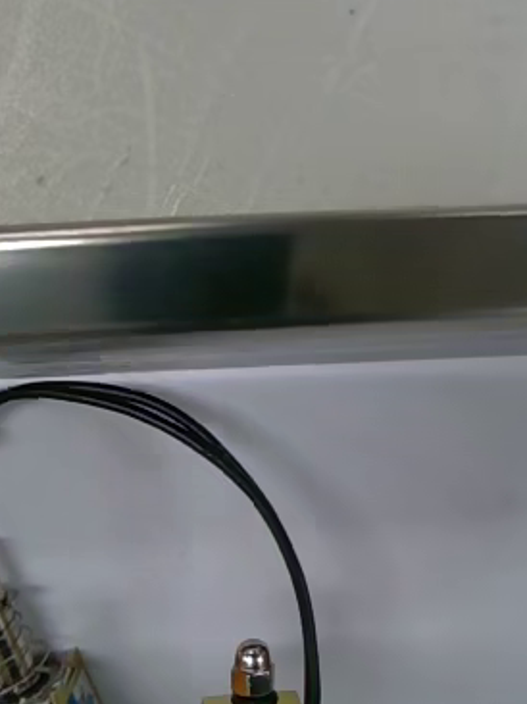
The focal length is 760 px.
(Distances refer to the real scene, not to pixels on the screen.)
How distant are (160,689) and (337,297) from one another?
7.6 cm

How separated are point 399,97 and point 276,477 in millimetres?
59

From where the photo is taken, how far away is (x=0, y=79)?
0.349 feet

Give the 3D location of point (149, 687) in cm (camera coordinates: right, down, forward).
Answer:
(-1.9, 5.6, 12.0)

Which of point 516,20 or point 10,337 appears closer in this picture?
point 10,337

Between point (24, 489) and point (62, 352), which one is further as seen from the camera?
point (24, 489)

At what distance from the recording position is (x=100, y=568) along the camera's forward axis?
0.116m

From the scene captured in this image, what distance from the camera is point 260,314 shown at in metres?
0.085

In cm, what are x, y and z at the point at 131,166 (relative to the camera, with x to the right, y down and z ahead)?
(-1.8, -2.6, 10.9)

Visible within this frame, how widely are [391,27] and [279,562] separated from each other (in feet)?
0.265

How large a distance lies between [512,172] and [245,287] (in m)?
0.053

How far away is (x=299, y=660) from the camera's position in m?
0.122

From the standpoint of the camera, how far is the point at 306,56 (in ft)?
0.359

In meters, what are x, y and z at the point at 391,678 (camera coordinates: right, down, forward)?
(0.022, 0.056, 0.124)

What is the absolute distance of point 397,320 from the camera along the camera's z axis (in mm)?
87

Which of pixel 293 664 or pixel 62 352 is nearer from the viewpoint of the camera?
pixel 62 352

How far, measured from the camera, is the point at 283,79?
11.0cm

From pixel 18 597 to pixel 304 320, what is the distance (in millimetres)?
67

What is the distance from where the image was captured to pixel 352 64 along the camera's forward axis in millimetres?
110

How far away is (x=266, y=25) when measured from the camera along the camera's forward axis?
109 millimetres
